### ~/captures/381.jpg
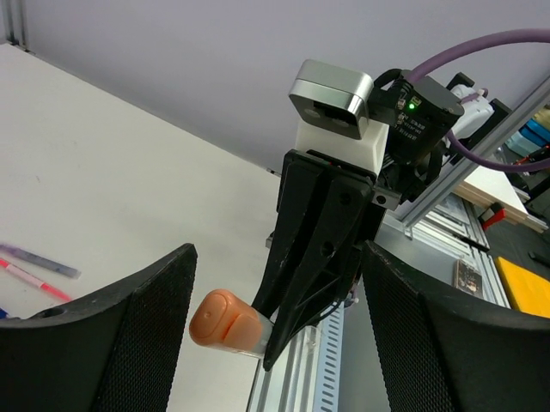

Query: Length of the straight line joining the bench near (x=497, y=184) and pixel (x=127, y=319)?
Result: About 128.3 cm
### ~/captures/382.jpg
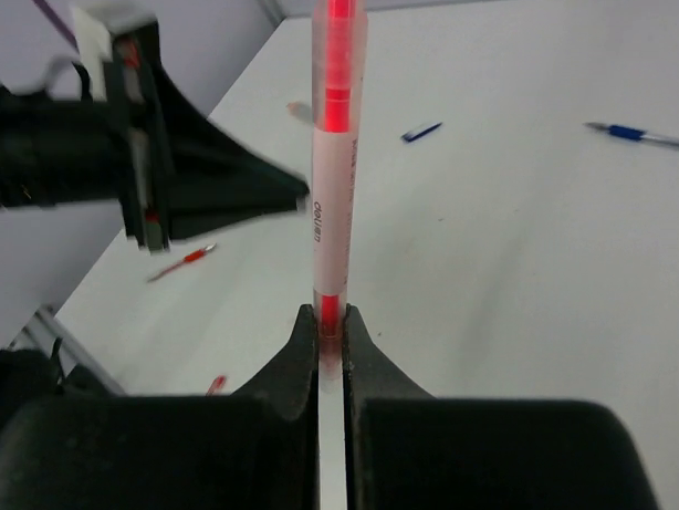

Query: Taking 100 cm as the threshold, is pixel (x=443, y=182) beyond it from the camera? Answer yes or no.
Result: No
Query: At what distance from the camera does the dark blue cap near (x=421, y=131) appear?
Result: About 53.0 cm
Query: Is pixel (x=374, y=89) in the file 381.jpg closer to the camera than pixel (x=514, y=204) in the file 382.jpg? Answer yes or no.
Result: Yes
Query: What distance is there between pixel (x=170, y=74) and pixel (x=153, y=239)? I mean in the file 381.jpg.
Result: About 41.4 cm
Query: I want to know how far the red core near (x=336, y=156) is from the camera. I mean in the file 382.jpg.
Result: About 9.2 cm
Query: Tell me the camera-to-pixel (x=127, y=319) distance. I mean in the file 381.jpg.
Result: About 8.5 cm
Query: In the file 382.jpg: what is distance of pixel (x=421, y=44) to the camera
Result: About 62.7 cm
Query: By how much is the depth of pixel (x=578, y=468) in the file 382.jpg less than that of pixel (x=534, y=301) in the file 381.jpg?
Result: 161.1 cm
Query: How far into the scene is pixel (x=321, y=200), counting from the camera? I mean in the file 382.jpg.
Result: About 9.9 cm
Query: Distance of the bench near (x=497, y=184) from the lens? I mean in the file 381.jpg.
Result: About 111.2 cm
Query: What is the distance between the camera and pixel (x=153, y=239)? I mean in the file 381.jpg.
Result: About 53.9 cm
